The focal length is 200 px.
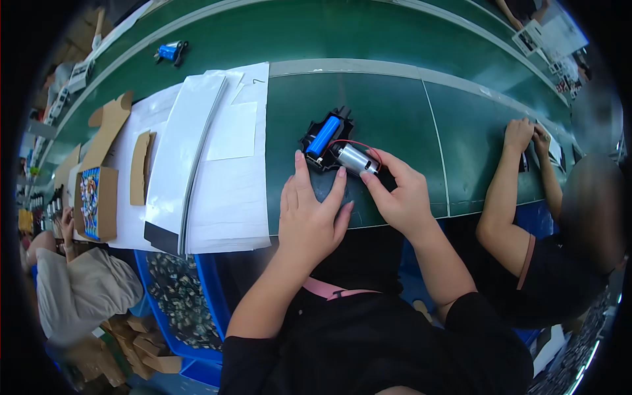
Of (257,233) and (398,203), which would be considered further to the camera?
(257,233)

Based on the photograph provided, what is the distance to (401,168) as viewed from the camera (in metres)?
0.255

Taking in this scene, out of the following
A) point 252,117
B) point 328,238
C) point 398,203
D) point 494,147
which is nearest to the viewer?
point 398,203

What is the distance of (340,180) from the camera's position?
0.298 metres

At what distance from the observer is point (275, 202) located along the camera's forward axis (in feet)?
1.052

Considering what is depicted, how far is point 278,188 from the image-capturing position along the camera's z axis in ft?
1.049

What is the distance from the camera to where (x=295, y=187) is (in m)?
0.278

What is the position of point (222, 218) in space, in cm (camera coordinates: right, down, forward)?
(-17.3, 2.0, 31.0)

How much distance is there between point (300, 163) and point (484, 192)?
0.399m

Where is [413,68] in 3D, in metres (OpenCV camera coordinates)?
(0.202, -0.314, 0.347)

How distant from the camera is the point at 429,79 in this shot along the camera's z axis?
344 mm

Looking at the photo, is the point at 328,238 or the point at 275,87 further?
the point at 275,87

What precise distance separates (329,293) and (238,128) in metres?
0.359

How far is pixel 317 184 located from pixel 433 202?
217 mm

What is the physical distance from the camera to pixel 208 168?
1.017ft

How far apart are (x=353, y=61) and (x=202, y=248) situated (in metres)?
0.469

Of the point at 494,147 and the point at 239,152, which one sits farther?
the point at 494,147

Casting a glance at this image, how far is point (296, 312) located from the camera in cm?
38.1

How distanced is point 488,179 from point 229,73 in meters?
0.608

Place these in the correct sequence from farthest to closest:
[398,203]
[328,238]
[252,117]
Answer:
[252,117], [328,238], [398,203]

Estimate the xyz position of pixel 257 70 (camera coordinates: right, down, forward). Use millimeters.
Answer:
(-134, -269, 316)

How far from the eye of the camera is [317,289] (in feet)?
1.262

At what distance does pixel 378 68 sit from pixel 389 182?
259mm
